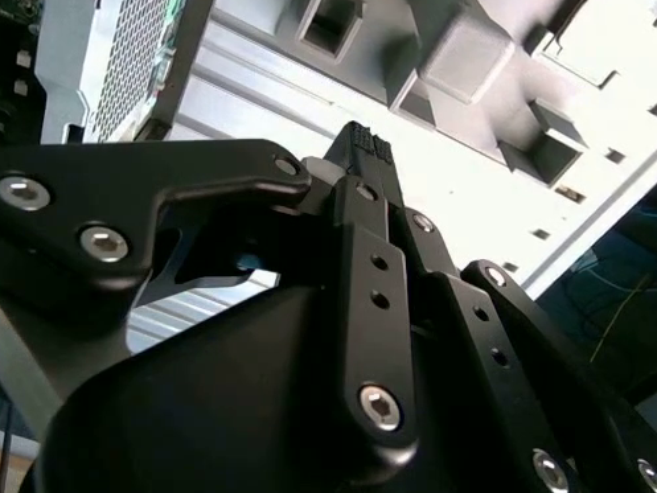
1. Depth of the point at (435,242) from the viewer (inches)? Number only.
5.2
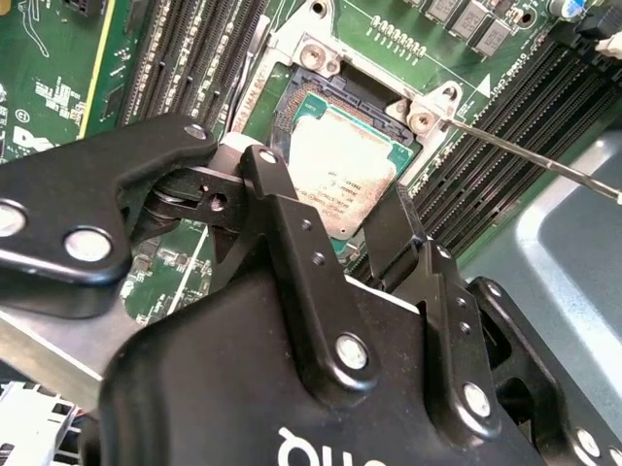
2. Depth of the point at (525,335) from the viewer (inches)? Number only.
4.2
